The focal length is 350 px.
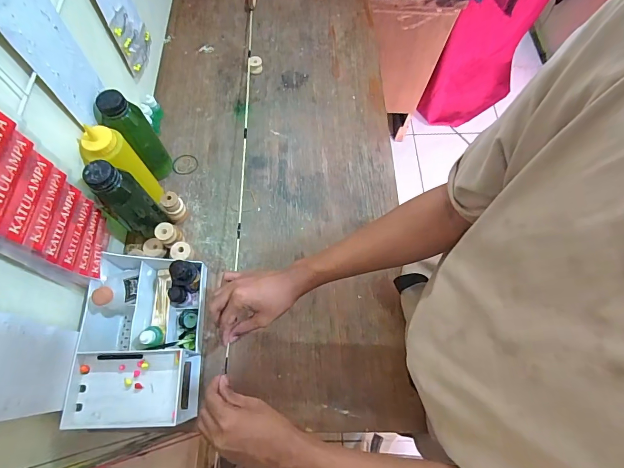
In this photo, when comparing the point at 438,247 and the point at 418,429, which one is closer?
the point at 438,247

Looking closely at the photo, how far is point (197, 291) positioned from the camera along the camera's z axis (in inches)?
22.92

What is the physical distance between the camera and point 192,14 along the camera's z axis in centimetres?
83.0

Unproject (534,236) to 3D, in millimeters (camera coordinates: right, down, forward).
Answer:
(157, 1, 261)

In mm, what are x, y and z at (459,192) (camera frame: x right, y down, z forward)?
(148, -42, 364)

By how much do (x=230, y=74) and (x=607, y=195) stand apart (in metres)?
0.755

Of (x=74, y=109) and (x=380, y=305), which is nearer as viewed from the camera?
(x=74, y=109)

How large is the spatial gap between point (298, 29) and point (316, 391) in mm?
779

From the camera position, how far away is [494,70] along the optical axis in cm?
169.0

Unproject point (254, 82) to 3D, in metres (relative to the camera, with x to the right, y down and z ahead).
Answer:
(-0.128, -0.334, 0.761)

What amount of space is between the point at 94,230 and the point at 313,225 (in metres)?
0.348

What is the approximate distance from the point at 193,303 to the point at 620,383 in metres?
0.511

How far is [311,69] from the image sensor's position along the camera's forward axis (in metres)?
0.784

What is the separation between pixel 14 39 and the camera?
354 mm

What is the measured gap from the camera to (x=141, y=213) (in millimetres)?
552

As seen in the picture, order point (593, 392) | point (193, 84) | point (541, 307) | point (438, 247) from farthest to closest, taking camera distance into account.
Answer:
1. point (193, 84)
2. point (438, 247)
3. point (541, 307)
4. point (593, 392)

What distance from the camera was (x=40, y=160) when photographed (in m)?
0.373

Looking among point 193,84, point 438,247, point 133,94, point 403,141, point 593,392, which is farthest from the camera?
point 403,141

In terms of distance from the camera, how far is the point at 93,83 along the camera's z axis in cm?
50.2

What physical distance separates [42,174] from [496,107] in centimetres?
180.4

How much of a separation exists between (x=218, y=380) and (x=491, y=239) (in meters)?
0.356

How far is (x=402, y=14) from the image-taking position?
1.029 metres
